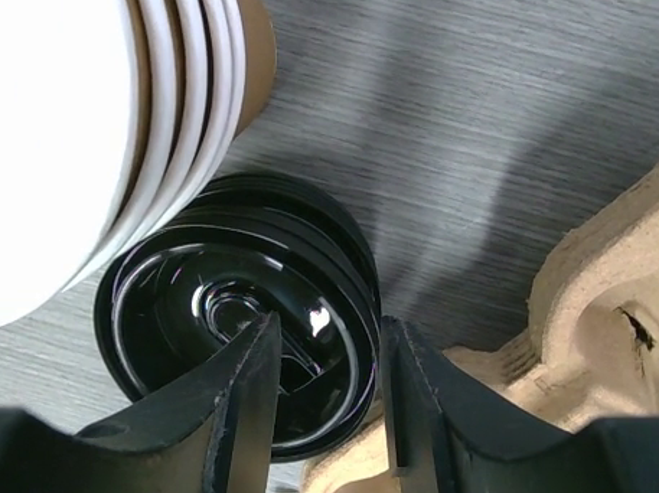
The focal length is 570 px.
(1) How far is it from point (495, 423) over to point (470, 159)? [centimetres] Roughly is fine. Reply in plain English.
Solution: Best guess: 15 cm.
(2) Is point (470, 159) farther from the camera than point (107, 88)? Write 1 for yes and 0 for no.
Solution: 1
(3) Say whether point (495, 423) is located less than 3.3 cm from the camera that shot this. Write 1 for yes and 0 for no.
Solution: 0
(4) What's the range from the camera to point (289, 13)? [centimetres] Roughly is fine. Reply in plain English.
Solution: It's roughly 21 cm from the lens.
